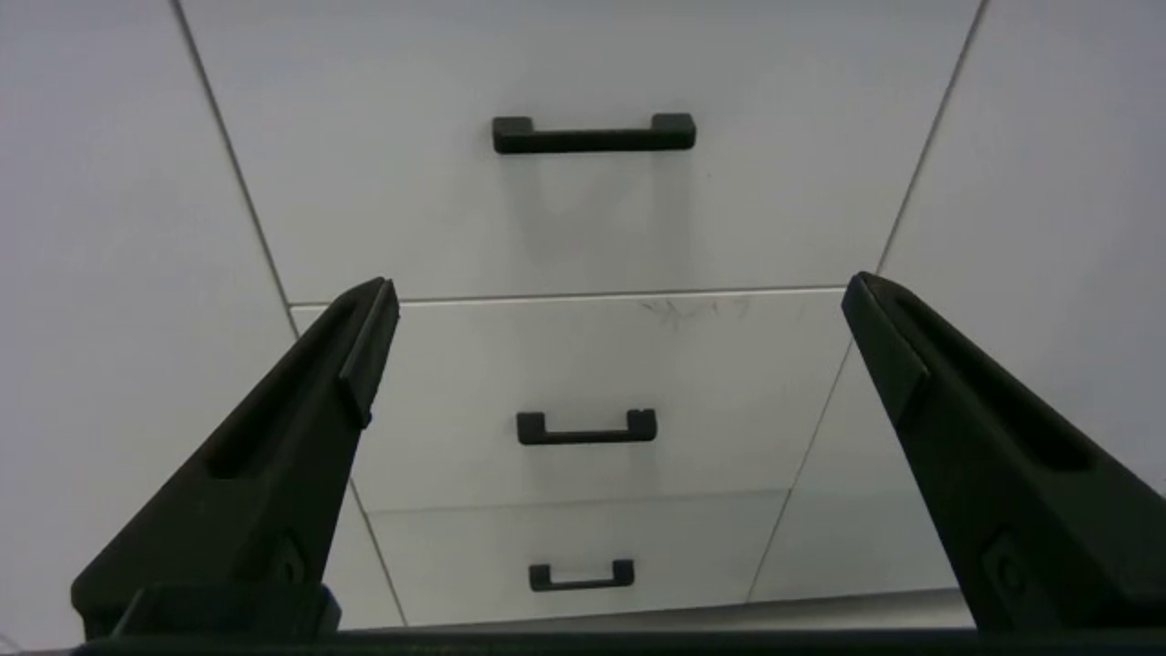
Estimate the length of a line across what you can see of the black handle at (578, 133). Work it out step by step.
Real span: about 10.2 cm
Endpoints: (492, 136), (694, 131)
Apparent span = sqrt((694 - 492)^2 + (136 - 131)^2) = 202 px
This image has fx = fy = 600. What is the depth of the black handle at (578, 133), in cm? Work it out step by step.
Depth = focal length * real span / apparent span = 600 * 10.2 / 202 = 30.3 cm
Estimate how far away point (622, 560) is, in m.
0.592
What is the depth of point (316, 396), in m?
0.096
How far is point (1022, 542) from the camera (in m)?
0.080
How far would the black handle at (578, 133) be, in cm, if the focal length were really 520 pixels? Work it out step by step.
Depth = focal length * real span / apparent span = 520 * 10.2 / 202 = 26.3 cm
